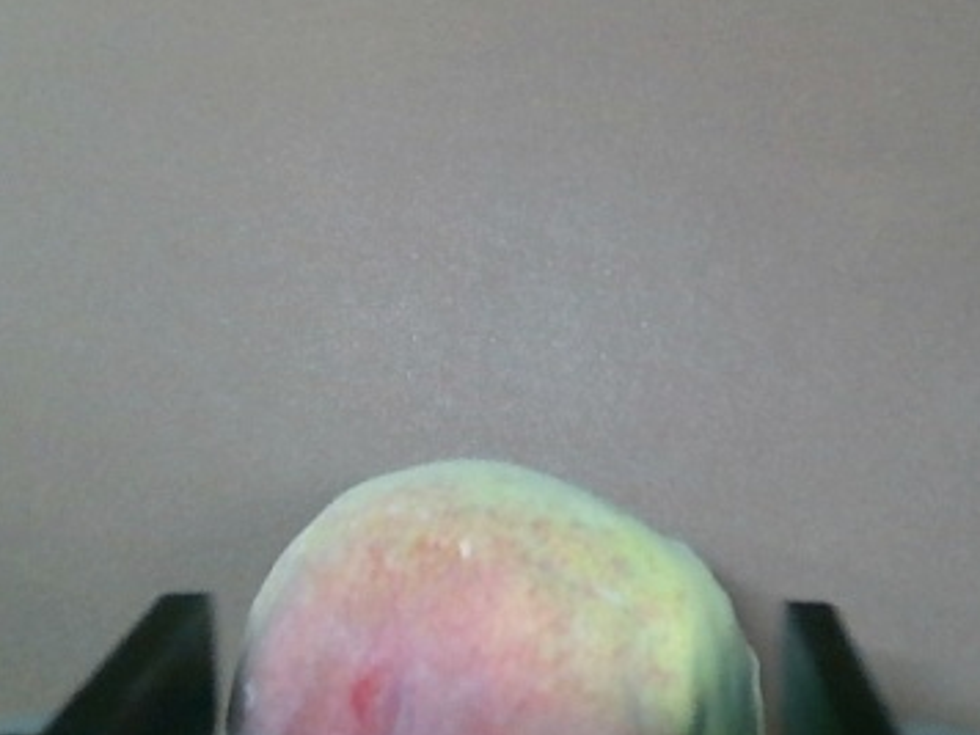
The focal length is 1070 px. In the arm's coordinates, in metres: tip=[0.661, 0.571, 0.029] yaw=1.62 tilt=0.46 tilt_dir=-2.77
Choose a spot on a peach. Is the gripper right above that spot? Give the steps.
Peach: pixel (491, 695)
Spot straight below the gripper: (506, 631)
Offset right in the picture ≈ 0.006 m
Offset up in the picture ≈ -0.006 m
Picture right, in the arm's axes = (cos(yaw), sin(yaw)) = (cos(1.62), sin(1.62)) = (-0.049, 0.999)
Picture up, in the arm's axes = (-sin(yaw), cos(yaw)) = (-0.999, -0.049)
Move = offset right × picture right + offset up × picture up = 0.006 × (-0.049, 0.999) + (-0.006) × (-0.999, -0.049) = (0.006, 0.006) m
Goal = tip + move = (0.661, 0.571) + (0.006, 0.006) = (0.667, 0.577) m
Length of the move = √(0.006² + 0.006²) = 0.008 m
Lined up (within 0.02 m)? 0.008 < 0.02, so yes
